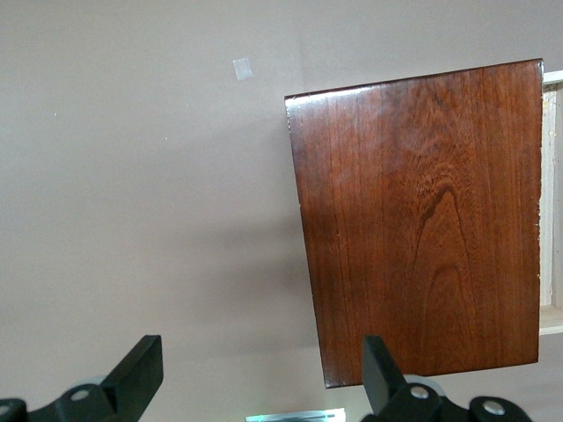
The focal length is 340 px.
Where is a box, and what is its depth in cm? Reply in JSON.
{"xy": [422, 220], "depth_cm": 36.5}
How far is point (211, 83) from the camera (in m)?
0.54
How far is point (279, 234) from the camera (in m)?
0.59
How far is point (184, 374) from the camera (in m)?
0.65
